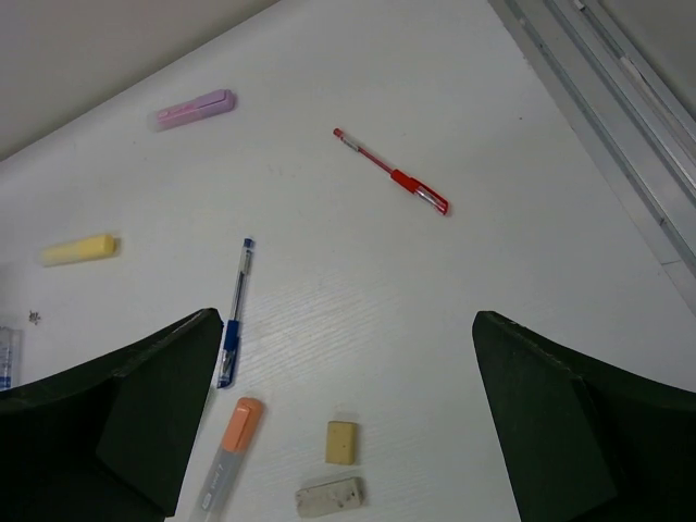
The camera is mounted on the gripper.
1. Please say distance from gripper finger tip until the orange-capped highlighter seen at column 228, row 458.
0.299 meters
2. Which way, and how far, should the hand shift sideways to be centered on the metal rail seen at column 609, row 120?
right by 0.234 meters
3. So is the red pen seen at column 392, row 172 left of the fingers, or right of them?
right
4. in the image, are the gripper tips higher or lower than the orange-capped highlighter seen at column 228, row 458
higher
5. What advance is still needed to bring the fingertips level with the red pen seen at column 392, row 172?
0.248 meters
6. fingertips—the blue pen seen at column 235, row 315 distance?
0.293 meters
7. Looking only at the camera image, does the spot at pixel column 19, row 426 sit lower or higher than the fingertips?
lower
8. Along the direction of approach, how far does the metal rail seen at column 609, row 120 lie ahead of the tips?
0.260 meters
